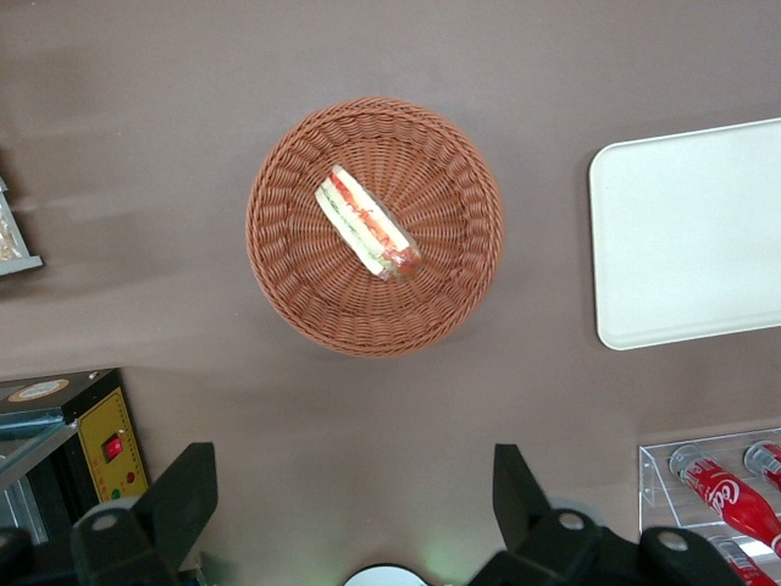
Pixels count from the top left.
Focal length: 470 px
How much is the width of the round reddish-brown wicker basket? Roughly is fine.
Answer:
11 in
The sandwich and the cream tray: which is further from the camera?
Answer:
the cream tray
From where this photo was taken, how far away is the round reddish-brown wicker basket? Roughly is fine.
Answer:
22 in
